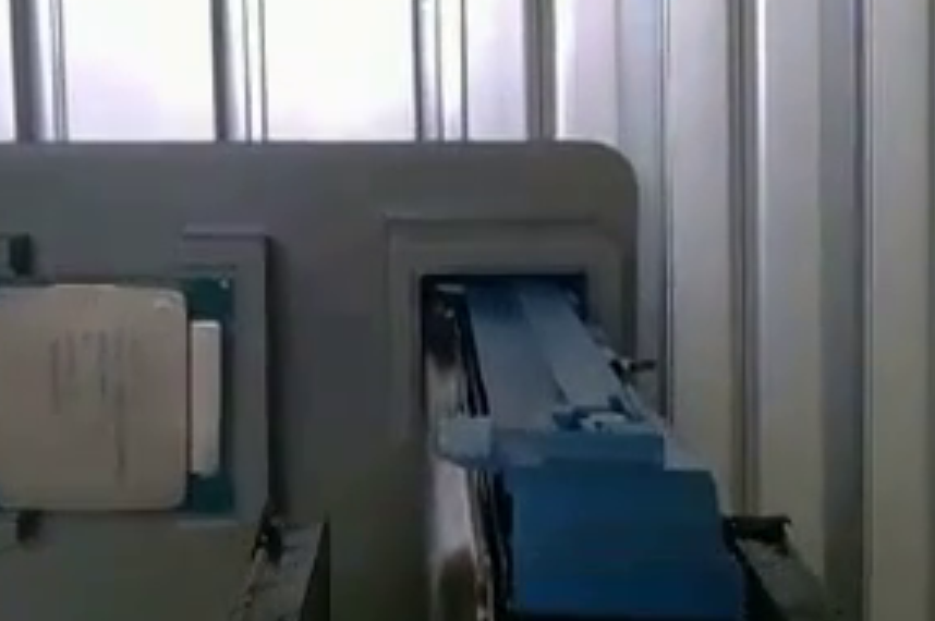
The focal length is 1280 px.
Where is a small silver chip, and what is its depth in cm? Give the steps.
Position in the image: (83, 384)
Edges: (85, 285), (85, 508)
Apparent size = 508 - 285 = 223 px
Actual size ~ 4.2 cm
Distance = focal length * actual size / apparent size = 1280 * 4.2 / 223 = 24.1 cm
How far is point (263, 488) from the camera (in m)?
0.241
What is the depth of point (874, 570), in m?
0.260
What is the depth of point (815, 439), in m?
0.258
